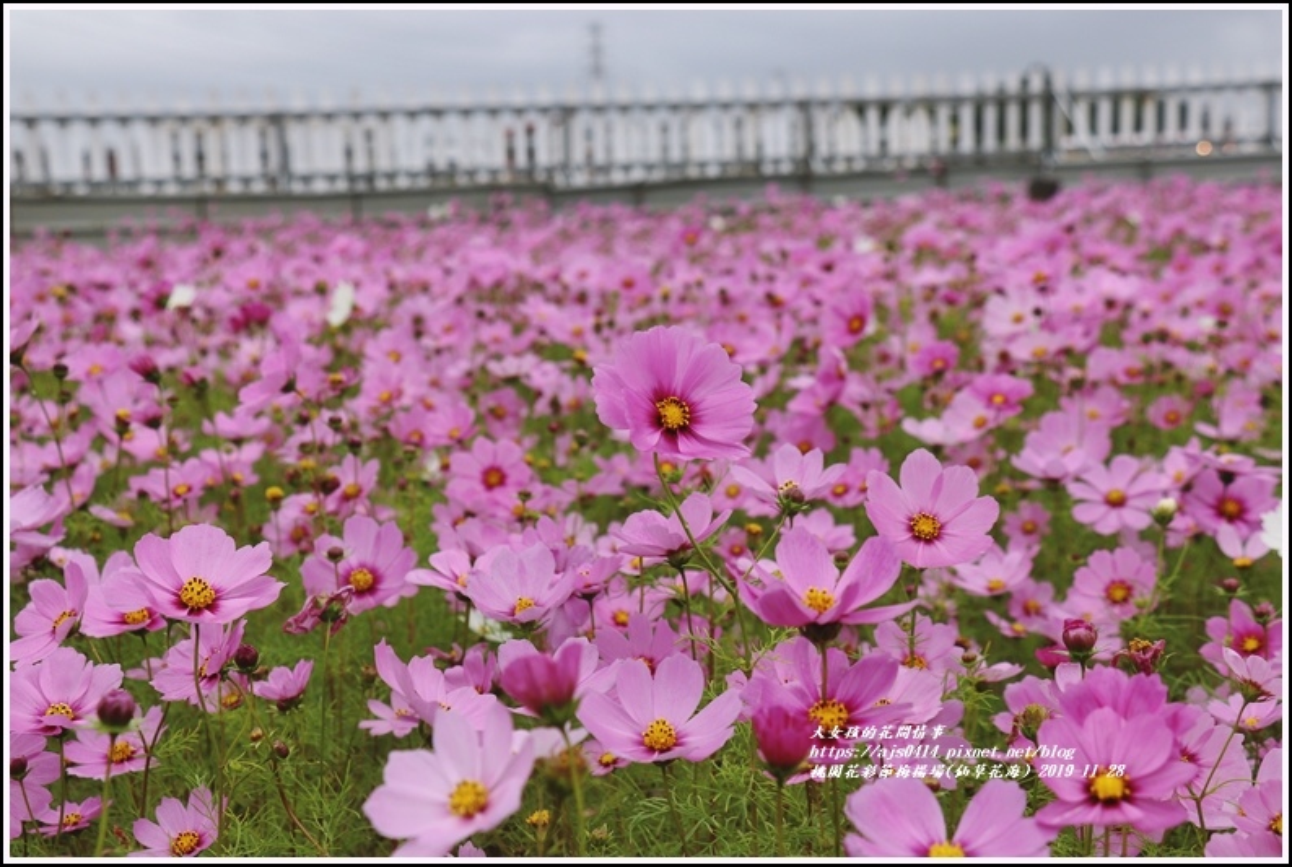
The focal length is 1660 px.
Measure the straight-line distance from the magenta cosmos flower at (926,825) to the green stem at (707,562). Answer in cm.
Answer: 14.4 centimetres or so.
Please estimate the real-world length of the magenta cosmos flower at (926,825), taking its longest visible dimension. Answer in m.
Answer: 0.079 metres end to end.
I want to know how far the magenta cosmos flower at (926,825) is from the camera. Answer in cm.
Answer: Its depth is about 63.7 centimetres.
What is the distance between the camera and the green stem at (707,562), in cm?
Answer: 70.7 centimetres or so.
